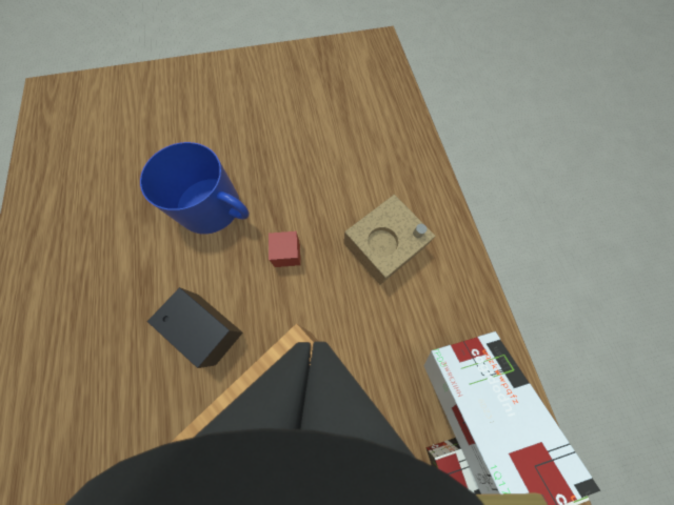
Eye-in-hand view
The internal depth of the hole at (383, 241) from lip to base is 10 mm.
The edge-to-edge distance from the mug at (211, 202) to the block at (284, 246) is 34 mm.
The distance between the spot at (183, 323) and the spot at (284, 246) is 130 mm.
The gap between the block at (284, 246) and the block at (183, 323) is 81 mm.
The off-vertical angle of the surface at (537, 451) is 69°.
